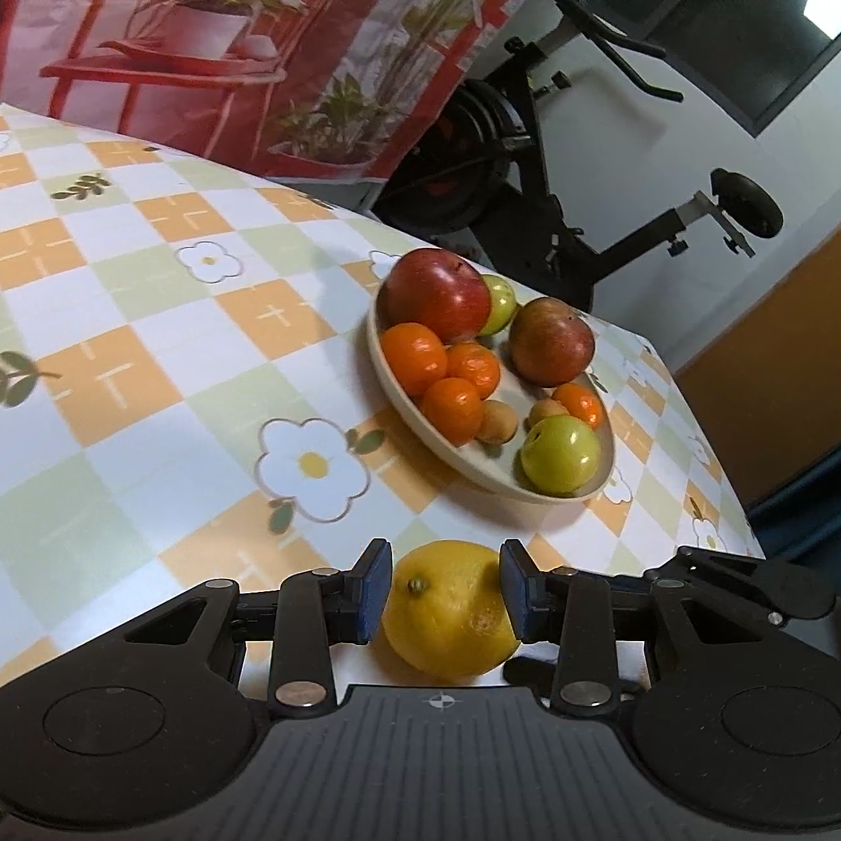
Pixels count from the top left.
> Moving the brown fruit at pixel (551, 343) and the round yellow citrus fruit at pixel (447, 623) only sideways so that one eclipses the other as seen from the camera, which gets eclipsed, the brown fruit at pixel (551, 343) or the round yellow citrus fruit at pixel (447, 623)?
The brown fruit.
> Someone says the brown fruit at pixel (551, 343) is farther from the camera than the round yellow citrus fruit at pixel (447, 623). Are they right?
Yes.
